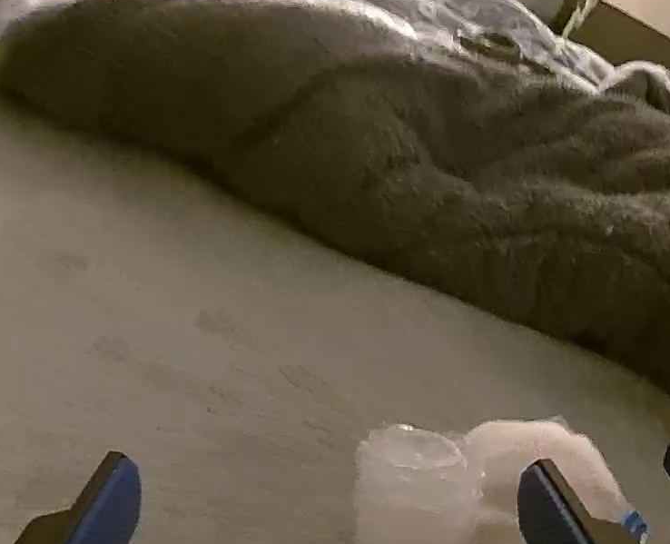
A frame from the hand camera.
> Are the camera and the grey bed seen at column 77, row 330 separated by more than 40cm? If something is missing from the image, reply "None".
No.
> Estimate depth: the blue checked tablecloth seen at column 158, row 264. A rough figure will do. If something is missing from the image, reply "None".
None
